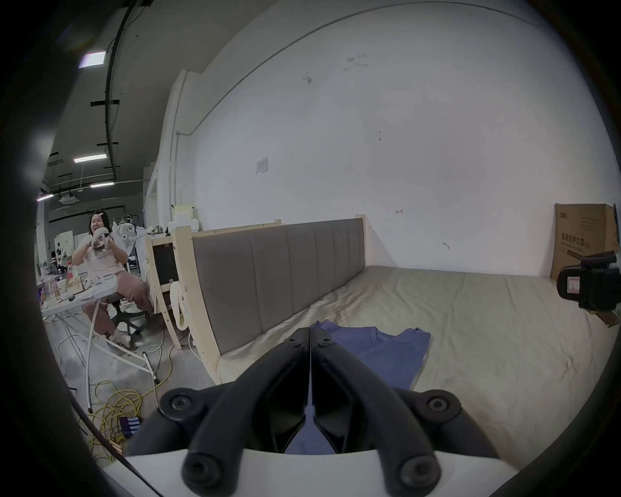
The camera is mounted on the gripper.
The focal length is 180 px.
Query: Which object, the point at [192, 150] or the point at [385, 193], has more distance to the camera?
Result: point at [192, 150]
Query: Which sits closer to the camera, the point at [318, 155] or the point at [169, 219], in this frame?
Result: point at [318, 155]
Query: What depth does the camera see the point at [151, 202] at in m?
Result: 3.24
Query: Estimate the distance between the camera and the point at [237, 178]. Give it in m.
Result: 2.17
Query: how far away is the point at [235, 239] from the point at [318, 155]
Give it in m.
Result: 1.25
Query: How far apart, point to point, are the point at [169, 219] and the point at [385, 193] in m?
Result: 4.11
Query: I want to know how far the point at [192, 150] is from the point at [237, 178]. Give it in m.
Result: 2.22
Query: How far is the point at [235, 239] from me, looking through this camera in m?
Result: 0.49
